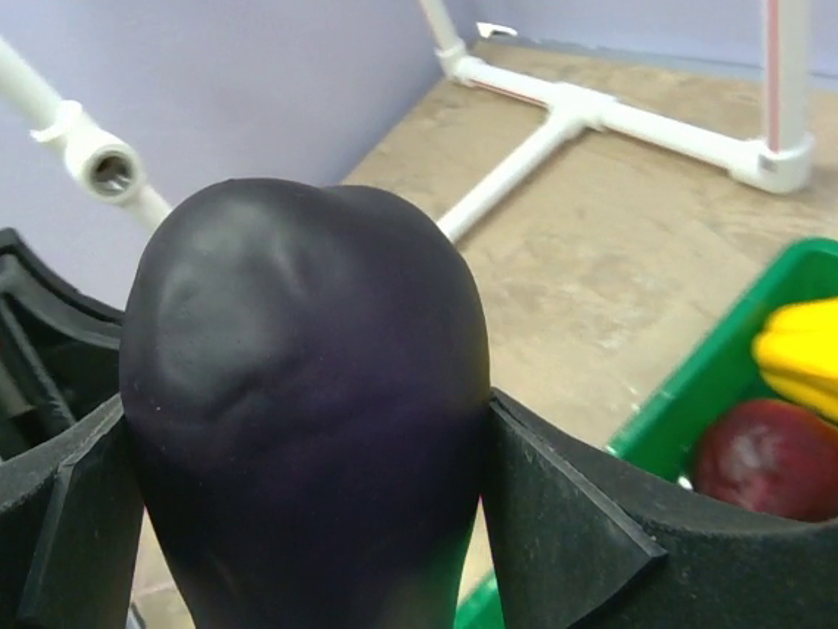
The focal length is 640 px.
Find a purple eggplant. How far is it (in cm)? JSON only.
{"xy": [306, 363], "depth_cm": 10.2}
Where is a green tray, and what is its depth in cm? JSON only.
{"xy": [821, 269], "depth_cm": 39.1}
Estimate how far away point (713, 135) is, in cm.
51.4
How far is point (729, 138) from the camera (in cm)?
50.6
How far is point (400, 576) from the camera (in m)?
0.114
